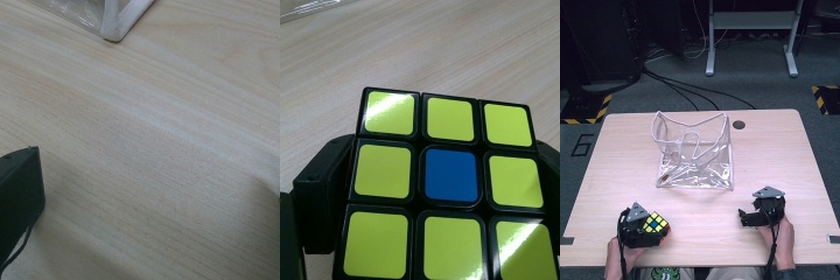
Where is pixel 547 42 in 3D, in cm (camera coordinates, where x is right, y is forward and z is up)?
(9.6, 19.2, 7.3)

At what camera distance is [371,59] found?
0.160 metres

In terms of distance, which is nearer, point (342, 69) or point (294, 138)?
point (294, 138)

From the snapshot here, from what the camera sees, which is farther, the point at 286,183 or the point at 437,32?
the point at 437,32

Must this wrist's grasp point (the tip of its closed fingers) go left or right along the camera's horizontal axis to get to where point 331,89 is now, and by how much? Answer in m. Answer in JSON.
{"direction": "left", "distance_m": 0.057}

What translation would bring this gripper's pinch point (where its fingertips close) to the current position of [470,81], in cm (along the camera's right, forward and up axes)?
(2.7, 5.0, 4.5)

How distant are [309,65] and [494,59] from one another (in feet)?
0.396

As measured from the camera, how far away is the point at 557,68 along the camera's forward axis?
0.181 metres

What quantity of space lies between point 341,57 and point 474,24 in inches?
3.98

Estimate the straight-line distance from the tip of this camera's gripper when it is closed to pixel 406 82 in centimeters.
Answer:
6.2

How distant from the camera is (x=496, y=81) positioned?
6.57 inches

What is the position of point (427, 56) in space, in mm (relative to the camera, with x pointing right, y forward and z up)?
(5, 168, 55)

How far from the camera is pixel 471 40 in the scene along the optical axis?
18.2 centimetres

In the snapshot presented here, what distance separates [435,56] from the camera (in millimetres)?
169

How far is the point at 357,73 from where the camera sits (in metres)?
0.154

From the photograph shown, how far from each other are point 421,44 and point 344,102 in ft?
0.223

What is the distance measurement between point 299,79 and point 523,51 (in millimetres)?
152

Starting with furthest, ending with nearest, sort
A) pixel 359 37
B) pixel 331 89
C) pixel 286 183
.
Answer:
pixel 359 37 > pixel 331 89 > pixel 286 183

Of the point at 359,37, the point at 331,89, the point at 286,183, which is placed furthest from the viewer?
the point at 359,37

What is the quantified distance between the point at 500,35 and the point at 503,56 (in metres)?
0.021

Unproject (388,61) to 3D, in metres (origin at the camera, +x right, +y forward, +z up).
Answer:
(-0.020, 0.162, 0.051)

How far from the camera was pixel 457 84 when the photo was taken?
0.161 metres

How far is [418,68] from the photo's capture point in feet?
0.534

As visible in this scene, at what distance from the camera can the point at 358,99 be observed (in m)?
0.146

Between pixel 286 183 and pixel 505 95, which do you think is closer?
pixel 286 183

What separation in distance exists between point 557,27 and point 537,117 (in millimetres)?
93
